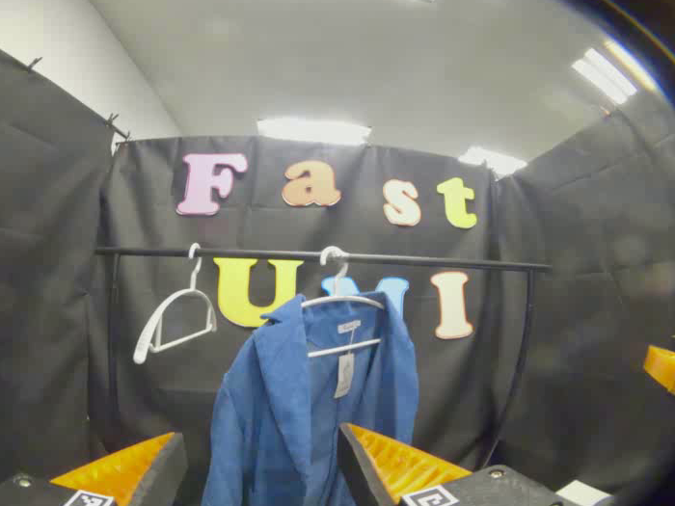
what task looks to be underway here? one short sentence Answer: It looks like clothes are being hung on or taken off a rail.
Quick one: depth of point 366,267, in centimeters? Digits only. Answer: 122.0
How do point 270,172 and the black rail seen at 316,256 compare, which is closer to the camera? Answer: black rail seen at 316,256
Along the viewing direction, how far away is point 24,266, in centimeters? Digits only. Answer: 57.0
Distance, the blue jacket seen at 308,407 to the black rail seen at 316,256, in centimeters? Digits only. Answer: 29.0
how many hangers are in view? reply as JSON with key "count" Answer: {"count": 2}
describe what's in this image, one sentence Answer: A gripper with orange fingers faces a clothes rail holding a blue garment and a white hanger, with colorful letters on a black cloth backdrop behind it.
